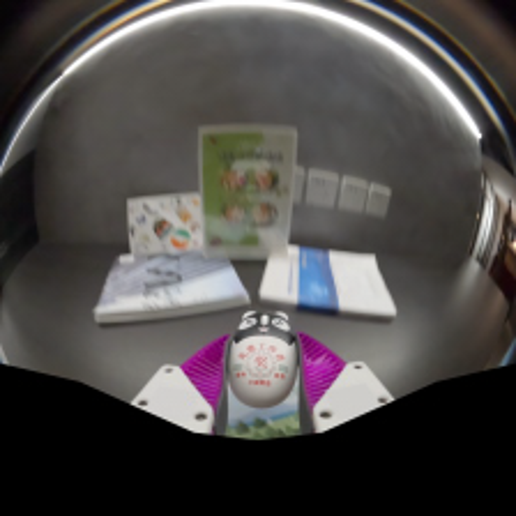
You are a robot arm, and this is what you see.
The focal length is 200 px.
What's the minimum gripper opening that fits around the booklet located at (245, 173), in millimetres? No need to be exact. Format: JSON
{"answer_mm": 205}
Estimate the camera's range to the booklet located at (245, 173). Report lengths in millimetres. No need to be exact. Format: JSON
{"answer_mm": 417}
